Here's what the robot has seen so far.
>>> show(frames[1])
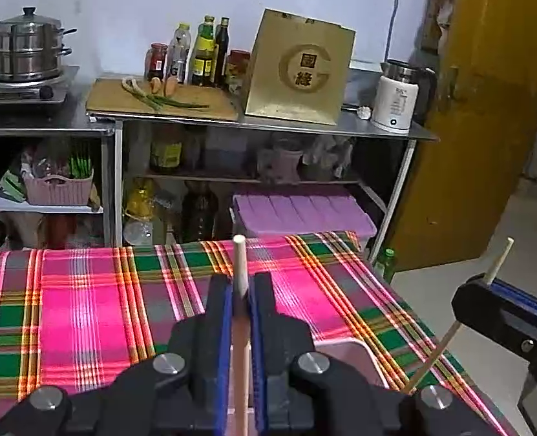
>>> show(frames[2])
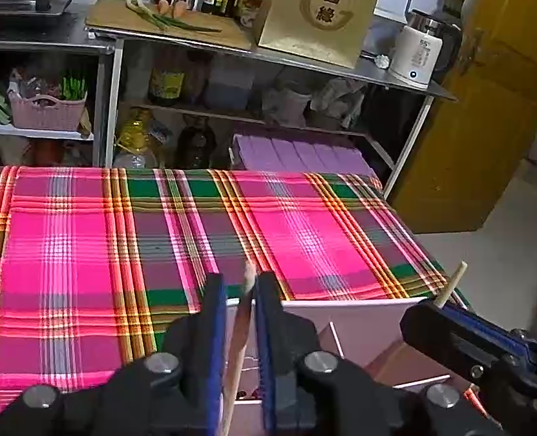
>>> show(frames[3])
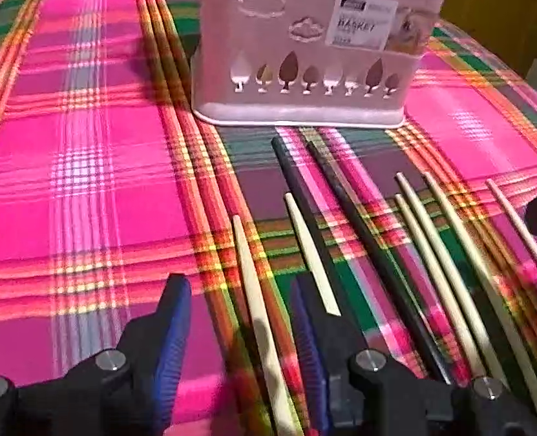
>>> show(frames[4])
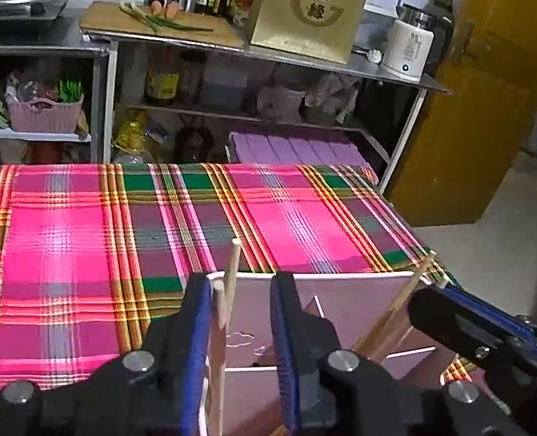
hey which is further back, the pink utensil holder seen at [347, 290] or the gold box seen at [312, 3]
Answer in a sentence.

Of the pink utensil holder seen at [347, 290] and the gold box seen at [312, 3], the one sitting further away is the gold box.

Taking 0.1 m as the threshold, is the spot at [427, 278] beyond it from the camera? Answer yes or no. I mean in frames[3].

Yes

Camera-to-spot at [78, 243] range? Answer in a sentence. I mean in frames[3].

Measured from the camera, the spot at [78, 243] is 0.164 m away.

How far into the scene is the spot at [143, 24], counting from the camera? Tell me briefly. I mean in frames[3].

The depth of the spot at [143, 24] is 0.312 m.

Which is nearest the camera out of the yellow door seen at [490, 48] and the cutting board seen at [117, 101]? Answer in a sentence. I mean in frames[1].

Of the yellow door seen at [490, 48] and the cutting board seen at [117, 101], the shallower in depth is the cutting board.

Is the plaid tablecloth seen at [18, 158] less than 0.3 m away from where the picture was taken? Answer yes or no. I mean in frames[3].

Yes

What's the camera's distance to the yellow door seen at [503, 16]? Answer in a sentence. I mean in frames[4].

The camera is separated from the yellow door seen at [503, 16] by 1.201 m.

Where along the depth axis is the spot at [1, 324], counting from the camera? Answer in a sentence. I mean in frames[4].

The spot at [1, 324] has a depth from the camera of 0.266 m.

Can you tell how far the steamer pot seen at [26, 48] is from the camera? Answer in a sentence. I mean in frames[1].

The camera is separated from the steamer pot seen at [26, 48] by 0.920 m.

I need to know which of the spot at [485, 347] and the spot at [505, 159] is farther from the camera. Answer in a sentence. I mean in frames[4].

From the camera's viewpoint, the farther of the spot at [485, 347] and the spot at [505, 159] is the spot at [505, 159].

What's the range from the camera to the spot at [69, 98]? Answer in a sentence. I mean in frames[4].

The estimated depth of the spot at [69, 98] from the camera is 0.932 m.

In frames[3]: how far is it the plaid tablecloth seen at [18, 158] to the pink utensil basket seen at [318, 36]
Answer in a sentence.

The real-world distance between the plaid tablecloth seen at [18, 158] and the pink utensil basket seen at [318, 36] is approximately 0.182 m.

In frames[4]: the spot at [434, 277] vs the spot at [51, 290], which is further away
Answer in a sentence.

Depth comparison of the spot at [434, 277] and the spot at [51, 290]: the farther is the spot at [434, 277].

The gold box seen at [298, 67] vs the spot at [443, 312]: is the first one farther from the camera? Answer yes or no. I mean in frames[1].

No

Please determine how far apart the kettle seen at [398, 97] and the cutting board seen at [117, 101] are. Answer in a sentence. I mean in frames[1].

Between the kettle seen at [398, 97] and the cutting board seen at [117, 101], the distance is 0.889 m.

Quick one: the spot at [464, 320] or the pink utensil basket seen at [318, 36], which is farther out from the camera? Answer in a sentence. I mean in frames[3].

Of the pink utensil basket seen at [318, 36] and the spot at [464, 320], the more remote from the camera is the pink utensil basket seen at [318, 36].

